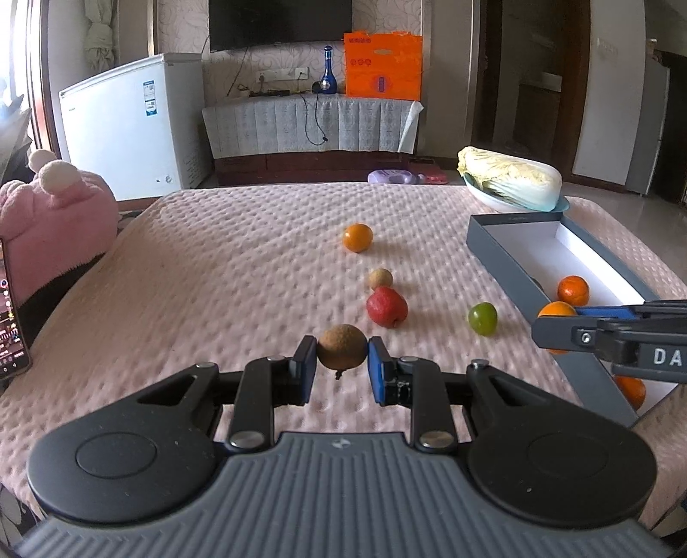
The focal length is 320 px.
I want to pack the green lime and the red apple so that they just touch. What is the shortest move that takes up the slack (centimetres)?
6 cm
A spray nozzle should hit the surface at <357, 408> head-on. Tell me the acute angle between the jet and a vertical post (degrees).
0 degrees
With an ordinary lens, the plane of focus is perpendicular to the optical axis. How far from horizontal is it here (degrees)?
52 degrees
